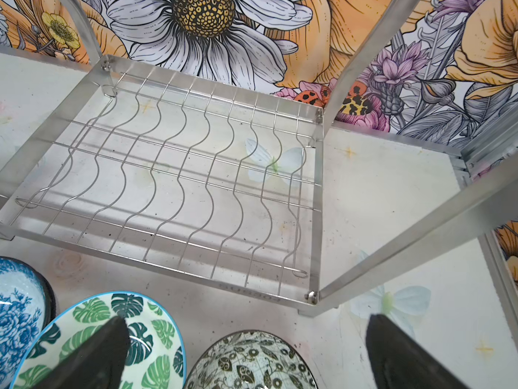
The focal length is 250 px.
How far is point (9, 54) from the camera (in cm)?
50.0
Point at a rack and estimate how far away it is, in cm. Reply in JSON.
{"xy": [146, 248], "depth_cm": 31.7}
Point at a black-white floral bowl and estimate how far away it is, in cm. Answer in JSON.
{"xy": [249, 367], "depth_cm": 23.8}
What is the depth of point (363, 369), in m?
0.279
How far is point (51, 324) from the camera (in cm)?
19.8
